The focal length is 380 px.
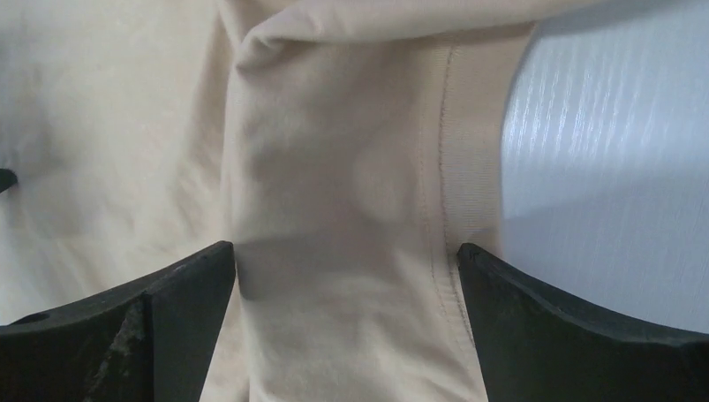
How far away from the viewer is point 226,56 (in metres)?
0.18

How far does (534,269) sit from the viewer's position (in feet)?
0.46

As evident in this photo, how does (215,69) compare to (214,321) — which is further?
(215,69)

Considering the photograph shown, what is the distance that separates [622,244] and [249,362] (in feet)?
0.54

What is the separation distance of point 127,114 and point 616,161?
24.6 cm

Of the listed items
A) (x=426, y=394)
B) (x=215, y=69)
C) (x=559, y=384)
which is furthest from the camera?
(x=215, y=69)

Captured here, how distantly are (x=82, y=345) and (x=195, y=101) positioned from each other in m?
0.15

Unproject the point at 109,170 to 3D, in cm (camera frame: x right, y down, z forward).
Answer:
(-15.8, -2.0, 24.8)

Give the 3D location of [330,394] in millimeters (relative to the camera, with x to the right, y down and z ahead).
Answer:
(-11, 87, 170)

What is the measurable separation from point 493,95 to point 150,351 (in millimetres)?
127

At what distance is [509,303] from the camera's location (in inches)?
3.92

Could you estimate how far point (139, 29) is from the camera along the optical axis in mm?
207

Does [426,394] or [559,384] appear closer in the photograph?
[559,384]

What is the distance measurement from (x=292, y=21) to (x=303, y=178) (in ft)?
0.18

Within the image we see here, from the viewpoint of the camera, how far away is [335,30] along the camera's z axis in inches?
5.04

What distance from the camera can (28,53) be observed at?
26.2cm

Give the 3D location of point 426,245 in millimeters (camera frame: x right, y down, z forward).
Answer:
(28, 17, 148)

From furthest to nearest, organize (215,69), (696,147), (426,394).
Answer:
(215,69) → (426,394) → (696,147)

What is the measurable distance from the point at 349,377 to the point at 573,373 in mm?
116

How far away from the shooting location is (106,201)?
0.848 feet

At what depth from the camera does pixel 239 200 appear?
15.7 cm

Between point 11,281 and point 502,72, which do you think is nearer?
point 502,72

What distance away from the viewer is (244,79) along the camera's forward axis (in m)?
0.15
